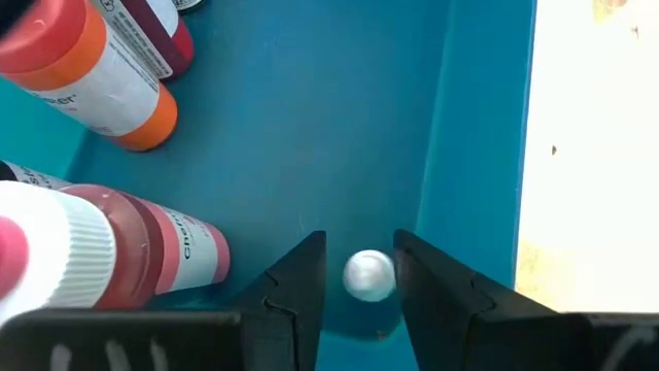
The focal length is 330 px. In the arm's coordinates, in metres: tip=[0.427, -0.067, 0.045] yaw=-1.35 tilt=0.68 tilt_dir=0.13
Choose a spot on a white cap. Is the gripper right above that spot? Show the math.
White cap: pixel (368, 275)
Where the gripper would land: (360, 248)
Gap right in the picture: about 0.002 m
Gap up in the picture: about -0.009 m
Picture right, in the arm's axes = (cos(yaw), sin(yaw)) = (cos(-1.35), sin(-1.35)) = (0.219, -0.976)
Picture up, in the arm's axes = (-sin(yaw), cos(yaw)) = (0.976, 0.219)
Move = gap right * picture right + gap up * picture up = 0.002 * (0.219, -0.976) + (-0.009) * (0.976, 0.219) = (-0.008, -0.004) m
Target = tip + move = (0.427, -0.067) + (-0.008, -0.004) = (0.419, -0.071) m
Distance to move = sqrt((-0.008)^2 + (-0.004)^2) = 0.009 m
Lined up (within 0.02 m)? 0.009 < 0.02, so yes
